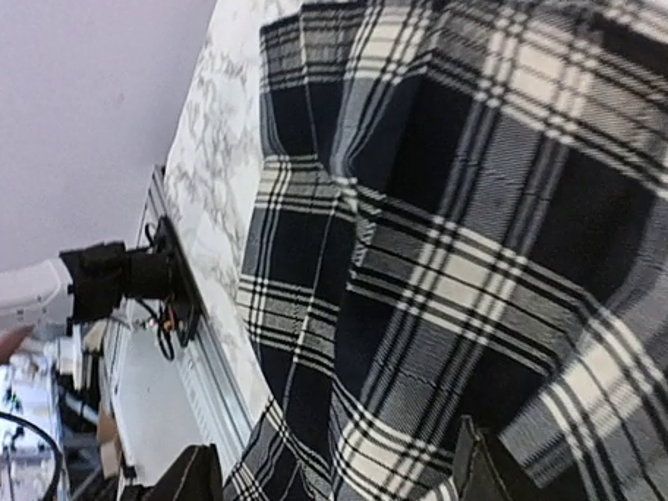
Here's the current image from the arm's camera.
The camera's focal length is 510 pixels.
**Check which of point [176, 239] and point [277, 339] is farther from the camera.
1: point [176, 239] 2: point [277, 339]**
1

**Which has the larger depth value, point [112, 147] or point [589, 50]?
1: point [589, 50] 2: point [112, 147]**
2

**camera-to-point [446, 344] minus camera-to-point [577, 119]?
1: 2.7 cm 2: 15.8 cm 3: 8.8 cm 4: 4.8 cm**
1

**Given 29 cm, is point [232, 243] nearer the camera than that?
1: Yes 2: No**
2

